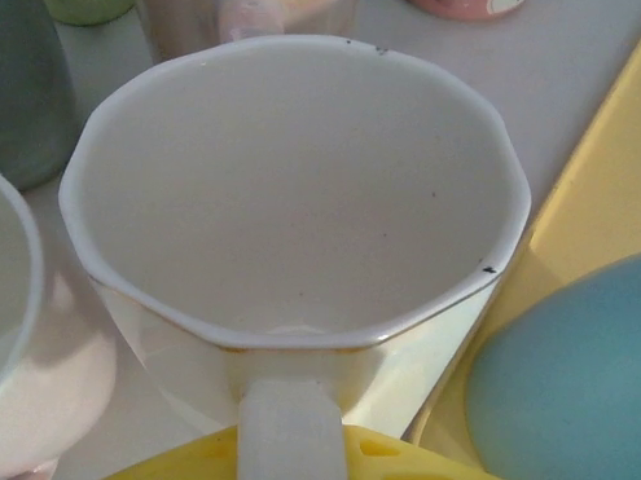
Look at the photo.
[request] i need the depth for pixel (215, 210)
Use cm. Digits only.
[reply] 13.5
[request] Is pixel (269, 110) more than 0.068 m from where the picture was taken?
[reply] yes
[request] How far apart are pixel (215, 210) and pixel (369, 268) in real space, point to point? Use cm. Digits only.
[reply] 4.6
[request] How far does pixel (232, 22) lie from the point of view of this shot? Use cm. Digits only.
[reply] 16.2
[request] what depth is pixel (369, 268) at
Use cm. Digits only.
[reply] 14.4
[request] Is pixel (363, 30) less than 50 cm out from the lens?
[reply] yes
